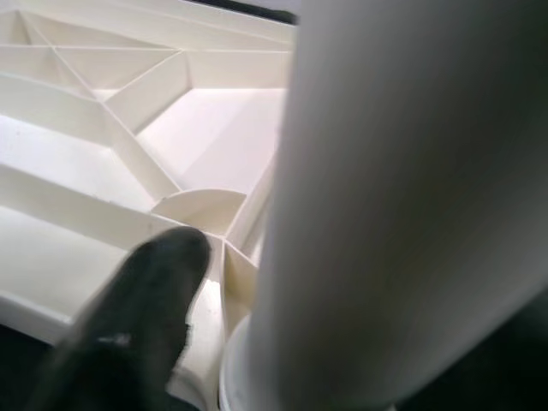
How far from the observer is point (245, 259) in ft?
0.409

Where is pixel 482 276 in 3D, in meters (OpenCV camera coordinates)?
(0.046, 0.017, 0.076)

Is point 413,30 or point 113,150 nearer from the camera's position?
point 413,30

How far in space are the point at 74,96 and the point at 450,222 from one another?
0.232 meters

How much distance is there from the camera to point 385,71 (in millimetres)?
38

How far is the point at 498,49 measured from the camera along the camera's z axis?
3.5cm

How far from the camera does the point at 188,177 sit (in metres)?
0.206

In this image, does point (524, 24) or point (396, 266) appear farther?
point (396, 266)

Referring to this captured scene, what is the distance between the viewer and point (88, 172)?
0.655ft

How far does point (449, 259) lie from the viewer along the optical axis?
60 millimetres

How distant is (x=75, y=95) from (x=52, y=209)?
92 millimetres

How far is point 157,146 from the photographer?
227 mm

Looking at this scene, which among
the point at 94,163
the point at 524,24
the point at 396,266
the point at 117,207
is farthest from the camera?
the point at 94,163

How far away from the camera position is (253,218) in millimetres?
162

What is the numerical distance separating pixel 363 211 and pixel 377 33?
0.069ft

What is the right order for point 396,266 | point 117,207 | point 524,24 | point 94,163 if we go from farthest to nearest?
1. point 94,163
2. point 117,207
3. point 396,266
4. point 524,24

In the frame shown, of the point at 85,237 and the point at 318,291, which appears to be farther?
the point at 85,237

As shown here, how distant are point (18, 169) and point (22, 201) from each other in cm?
1.7

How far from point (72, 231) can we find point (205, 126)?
0.130 metres

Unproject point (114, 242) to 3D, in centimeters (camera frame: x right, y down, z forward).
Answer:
(-7.0, 1.9, 15.2)

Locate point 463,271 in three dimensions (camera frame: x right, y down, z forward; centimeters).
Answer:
(4.0, 1.5, 7.3)

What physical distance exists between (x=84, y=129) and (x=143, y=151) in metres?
0.056

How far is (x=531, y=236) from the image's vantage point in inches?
2.45
